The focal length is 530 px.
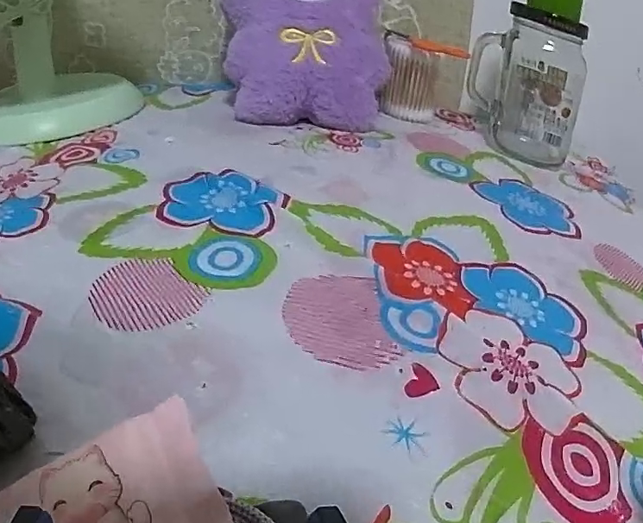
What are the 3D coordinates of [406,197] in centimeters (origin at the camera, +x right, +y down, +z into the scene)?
(5.6, -4.3, 34.3)

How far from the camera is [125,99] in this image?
0.439m

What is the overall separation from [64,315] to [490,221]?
0.850 ft

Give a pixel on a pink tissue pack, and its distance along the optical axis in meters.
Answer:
(122, 493), 0.106 meters

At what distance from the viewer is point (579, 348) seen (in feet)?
0.781

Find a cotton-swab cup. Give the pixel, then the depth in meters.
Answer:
[411, 83], 0.485 meters

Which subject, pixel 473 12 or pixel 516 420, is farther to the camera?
pixel 473 12

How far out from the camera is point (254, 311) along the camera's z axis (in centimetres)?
22.2

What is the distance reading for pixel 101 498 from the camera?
10.5 cm

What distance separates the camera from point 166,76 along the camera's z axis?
0.544 m

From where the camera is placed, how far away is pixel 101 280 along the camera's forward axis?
22.8 centimetres

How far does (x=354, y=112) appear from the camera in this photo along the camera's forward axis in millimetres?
434

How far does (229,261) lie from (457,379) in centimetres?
11.8

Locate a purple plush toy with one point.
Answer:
(303, 35)

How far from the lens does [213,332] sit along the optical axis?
20.6 centimetres

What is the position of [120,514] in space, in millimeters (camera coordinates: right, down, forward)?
(-43, 56, 101)

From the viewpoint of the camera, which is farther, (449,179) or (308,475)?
(449,179)

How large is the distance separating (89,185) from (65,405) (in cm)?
18.9

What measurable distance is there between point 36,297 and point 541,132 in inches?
16.52

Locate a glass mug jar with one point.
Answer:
(536, 87)

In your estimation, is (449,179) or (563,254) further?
(449,179)
